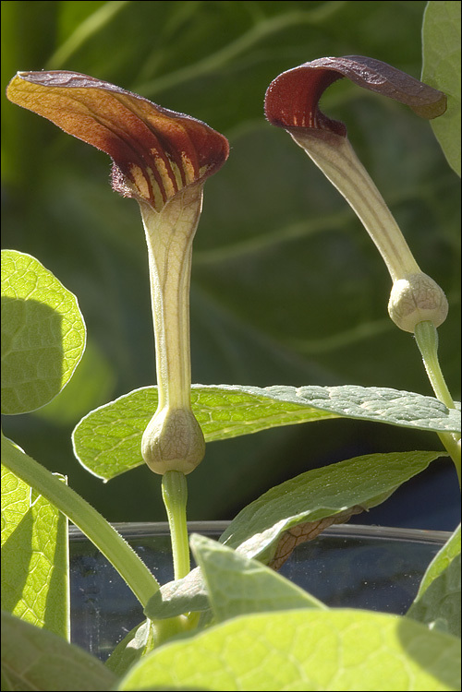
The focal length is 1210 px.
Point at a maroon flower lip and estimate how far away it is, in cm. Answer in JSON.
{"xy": [125, 133], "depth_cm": 13.5}
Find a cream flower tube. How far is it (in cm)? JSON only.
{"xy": [167, 220], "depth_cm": 13.7}
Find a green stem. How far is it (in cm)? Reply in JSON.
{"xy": [177, 519], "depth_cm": 12.8}
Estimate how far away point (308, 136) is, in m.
0.143
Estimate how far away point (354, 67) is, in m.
0.132
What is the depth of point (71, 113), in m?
0.132
